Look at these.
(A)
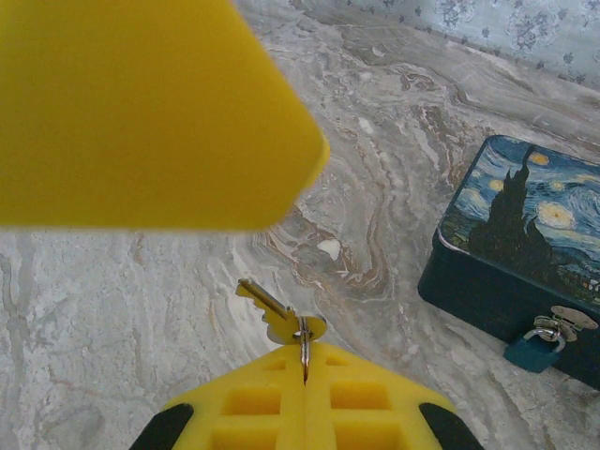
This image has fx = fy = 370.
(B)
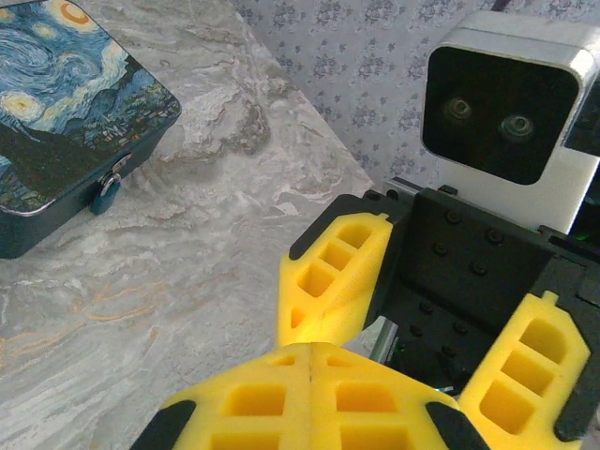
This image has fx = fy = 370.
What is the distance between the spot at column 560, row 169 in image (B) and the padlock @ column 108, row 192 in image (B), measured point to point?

303 mm

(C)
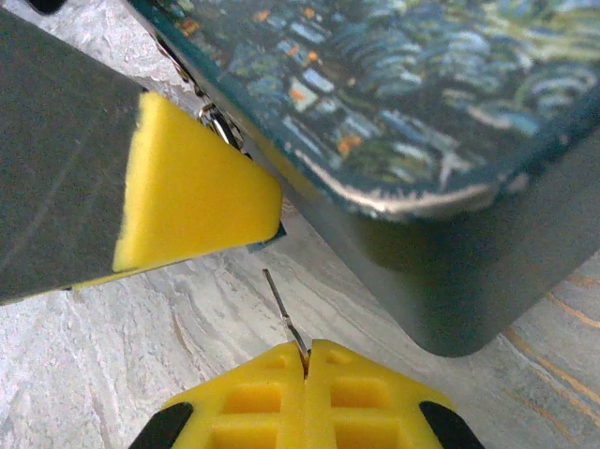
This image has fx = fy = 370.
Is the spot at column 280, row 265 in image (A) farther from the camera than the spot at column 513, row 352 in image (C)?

yes

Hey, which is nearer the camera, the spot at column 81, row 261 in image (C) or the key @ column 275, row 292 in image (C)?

the spot at column 81, row 261 in image (C)

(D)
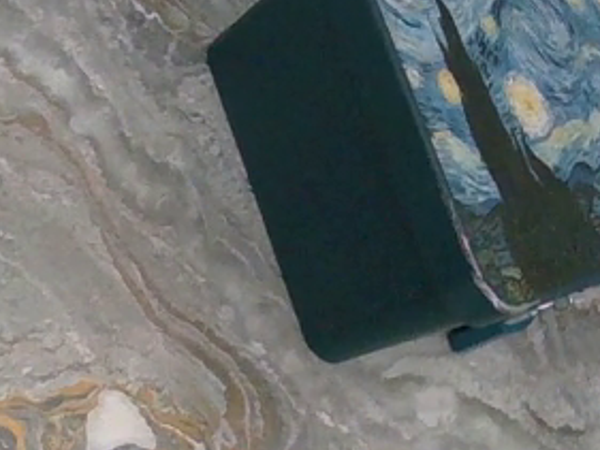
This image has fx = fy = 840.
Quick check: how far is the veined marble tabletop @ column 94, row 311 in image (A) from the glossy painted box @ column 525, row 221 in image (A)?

319 mm

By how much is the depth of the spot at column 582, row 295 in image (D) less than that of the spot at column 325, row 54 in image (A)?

127 mm

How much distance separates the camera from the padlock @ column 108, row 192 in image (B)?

299 mm

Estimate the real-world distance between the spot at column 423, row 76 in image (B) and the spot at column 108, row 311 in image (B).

568 mm

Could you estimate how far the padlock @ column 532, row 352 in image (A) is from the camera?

234 mm

